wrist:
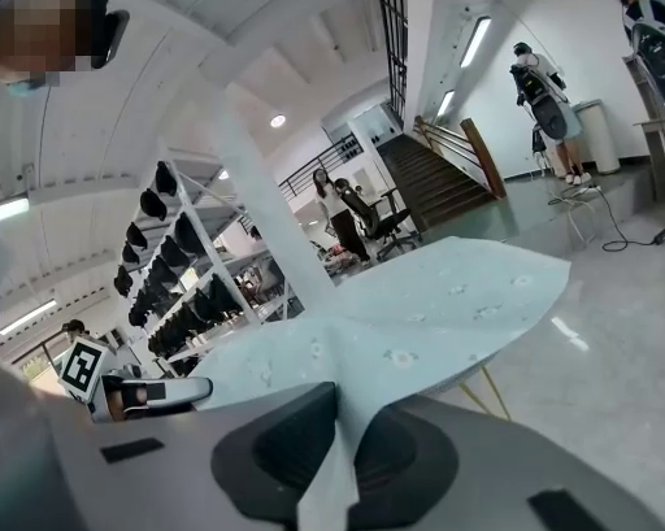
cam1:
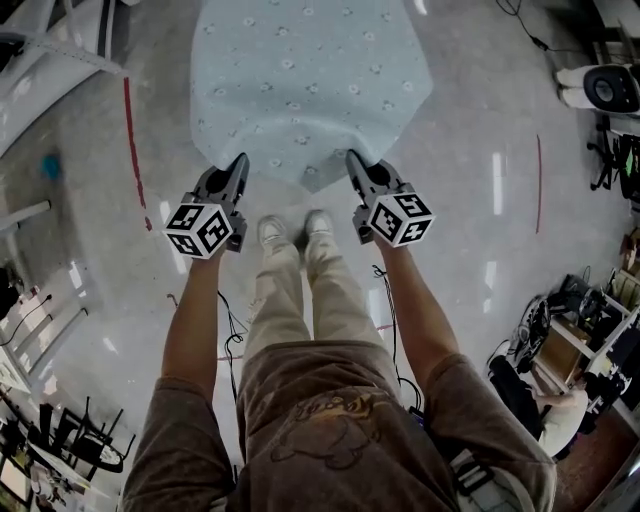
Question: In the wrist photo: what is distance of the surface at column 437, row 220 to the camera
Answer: 2.97 m or so.

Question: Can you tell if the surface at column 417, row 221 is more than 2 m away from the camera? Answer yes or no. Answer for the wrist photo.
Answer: Yes

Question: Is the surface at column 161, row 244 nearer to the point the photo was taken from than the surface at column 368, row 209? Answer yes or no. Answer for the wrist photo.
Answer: Yes

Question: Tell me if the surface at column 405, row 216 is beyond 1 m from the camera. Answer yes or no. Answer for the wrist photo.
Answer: Yes

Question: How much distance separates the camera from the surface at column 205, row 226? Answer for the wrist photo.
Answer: It's 1.49 m away.

